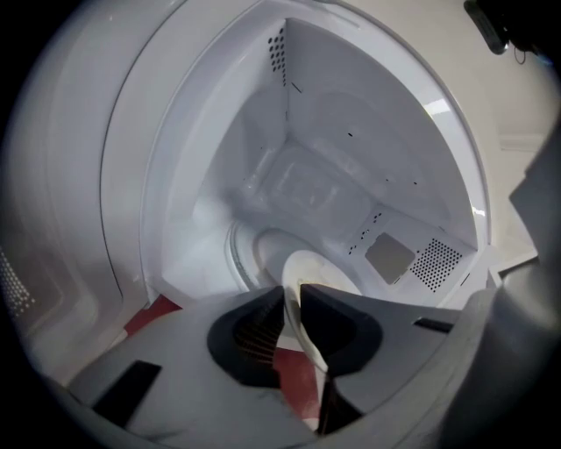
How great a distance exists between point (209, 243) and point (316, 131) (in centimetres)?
21.6

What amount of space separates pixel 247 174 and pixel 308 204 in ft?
0.526

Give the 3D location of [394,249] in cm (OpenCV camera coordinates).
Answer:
(20.4, 5.0, 20.5)

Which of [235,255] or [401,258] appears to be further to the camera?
[401,258]

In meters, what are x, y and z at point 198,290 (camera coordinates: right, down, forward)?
(-0.069, 0.054, 0.087)

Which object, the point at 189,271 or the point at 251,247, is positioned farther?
the point at 251,247

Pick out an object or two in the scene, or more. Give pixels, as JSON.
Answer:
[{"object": "plate", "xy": [308, 265]}]

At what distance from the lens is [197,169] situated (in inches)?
2.51

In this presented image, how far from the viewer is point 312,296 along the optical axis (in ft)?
0.279

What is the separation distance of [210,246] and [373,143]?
0.226 meters

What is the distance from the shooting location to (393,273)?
0.182 metres

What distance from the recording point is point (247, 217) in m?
0.227

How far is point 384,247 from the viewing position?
0.748ft

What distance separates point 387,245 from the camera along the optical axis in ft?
0.736

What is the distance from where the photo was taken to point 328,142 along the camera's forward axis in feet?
0.653

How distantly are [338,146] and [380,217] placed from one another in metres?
0.200

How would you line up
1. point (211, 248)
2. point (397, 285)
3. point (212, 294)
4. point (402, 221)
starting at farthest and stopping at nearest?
1. point (402, 221)
2. point (397, 285)
3. point (211, 248)
4. point (212, 294)

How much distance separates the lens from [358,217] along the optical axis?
0.321 m
